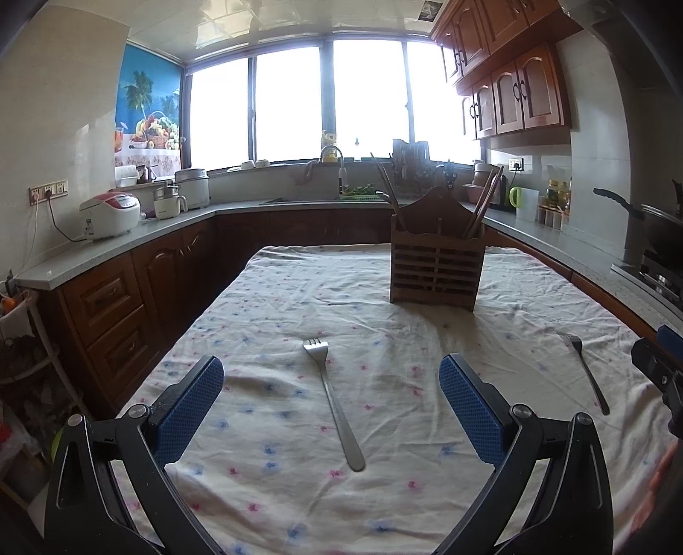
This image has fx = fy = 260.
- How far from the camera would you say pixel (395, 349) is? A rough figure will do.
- 30 cm
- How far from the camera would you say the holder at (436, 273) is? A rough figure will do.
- 38 cm
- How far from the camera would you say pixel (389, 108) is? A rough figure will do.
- 178 cm
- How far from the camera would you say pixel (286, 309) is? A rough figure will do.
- 40 cm
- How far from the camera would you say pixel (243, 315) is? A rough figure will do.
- 38 cm
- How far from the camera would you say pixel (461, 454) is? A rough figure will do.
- 16 cm
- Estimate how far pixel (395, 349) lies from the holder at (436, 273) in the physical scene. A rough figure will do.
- 15 cm
